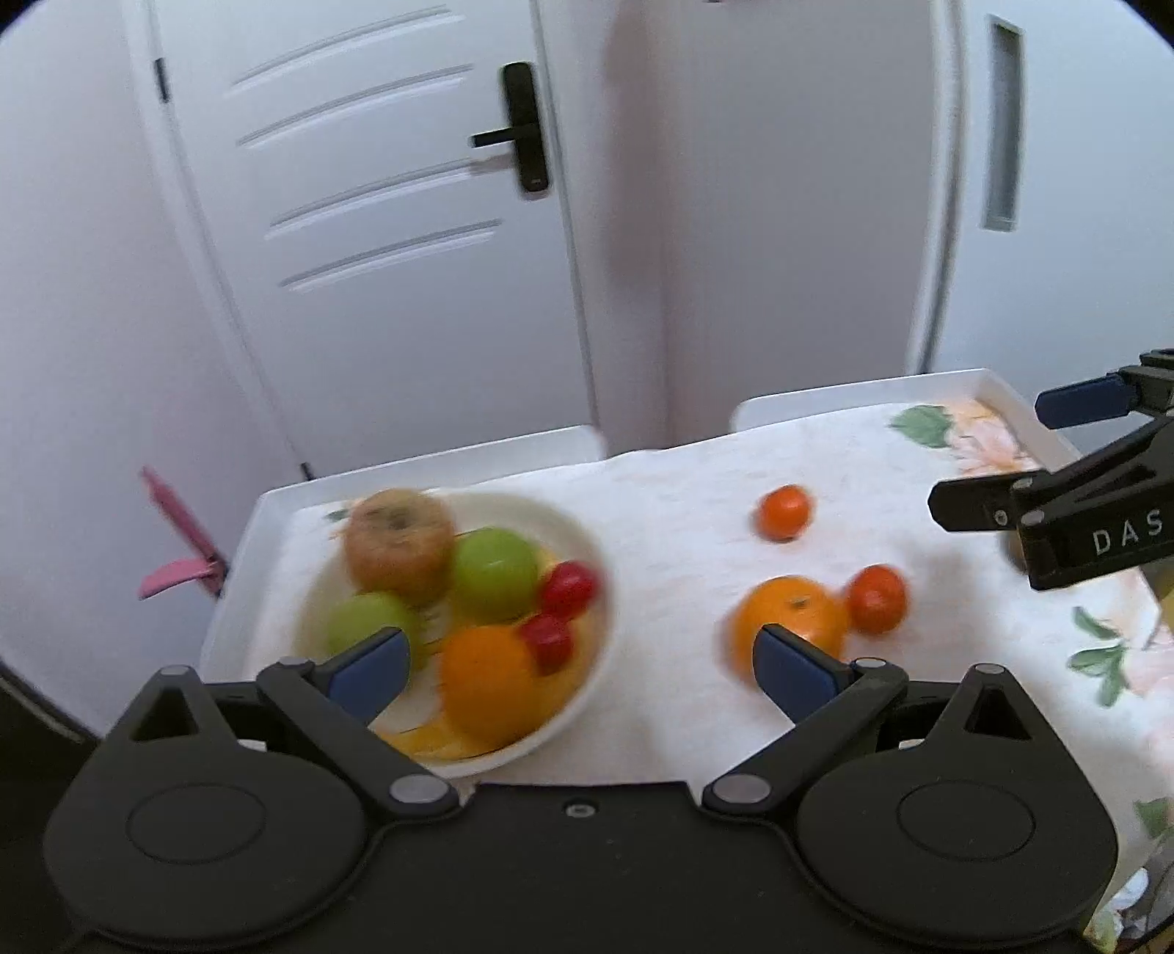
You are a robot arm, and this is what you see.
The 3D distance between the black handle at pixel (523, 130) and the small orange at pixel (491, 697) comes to 40.0 in.
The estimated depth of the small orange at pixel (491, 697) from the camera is 9.0 in.
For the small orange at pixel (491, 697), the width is 1.8 in.
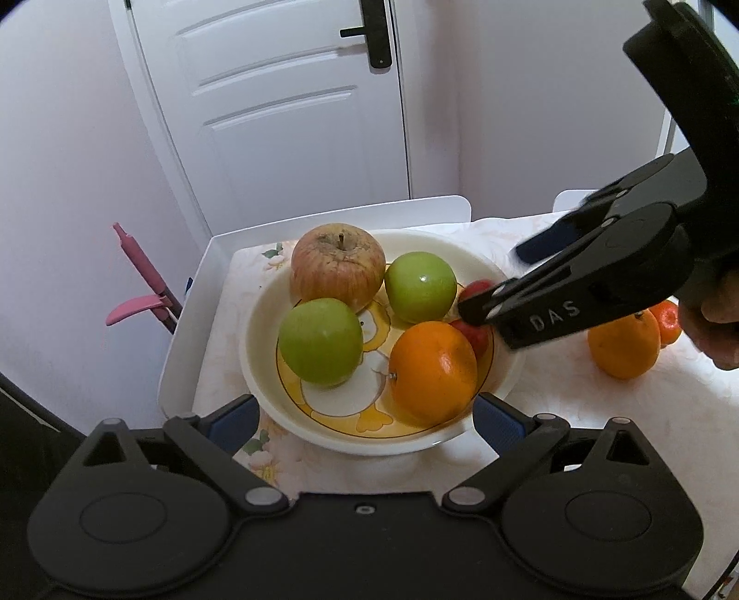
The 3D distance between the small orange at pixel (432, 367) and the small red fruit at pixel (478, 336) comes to 2.3 in.
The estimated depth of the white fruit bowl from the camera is 8.2 in.
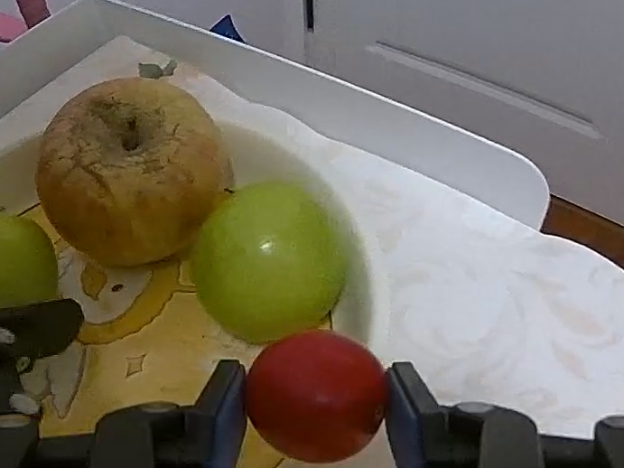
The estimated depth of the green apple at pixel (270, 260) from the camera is 8.3 in.
